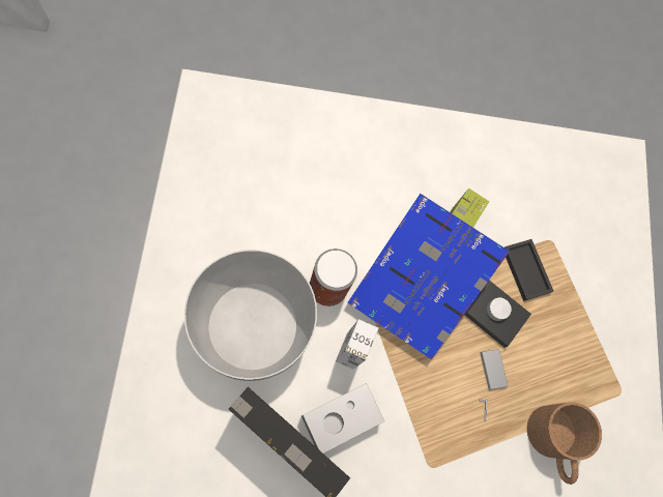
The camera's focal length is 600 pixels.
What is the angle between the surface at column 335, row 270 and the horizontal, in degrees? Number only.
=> 0
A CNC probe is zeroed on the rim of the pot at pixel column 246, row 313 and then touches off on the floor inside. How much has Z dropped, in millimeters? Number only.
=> 113
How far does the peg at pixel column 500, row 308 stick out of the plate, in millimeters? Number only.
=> 16
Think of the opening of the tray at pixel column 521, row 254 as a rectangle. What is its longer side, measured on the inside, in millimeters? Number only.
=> 89
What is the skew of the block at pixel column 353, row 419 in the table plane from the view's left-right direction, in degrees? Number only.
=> 26
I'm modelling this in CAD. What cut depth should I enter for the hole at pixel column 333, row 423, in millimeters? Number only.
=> 14
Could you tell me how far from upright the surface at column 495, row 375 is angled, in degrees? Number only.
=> 90
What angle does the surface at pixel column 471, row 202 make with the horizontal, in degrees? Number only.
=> 0
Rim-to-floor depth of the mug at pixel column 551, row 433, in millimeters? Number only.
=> 74
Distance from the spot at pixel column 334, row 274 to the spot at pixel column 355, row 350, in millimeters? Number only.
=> 118
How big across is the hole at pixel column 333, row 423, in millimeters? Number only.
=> 32
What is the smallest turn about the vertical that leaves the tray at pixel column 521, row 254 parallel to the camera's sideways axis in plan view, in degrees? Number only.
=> 72
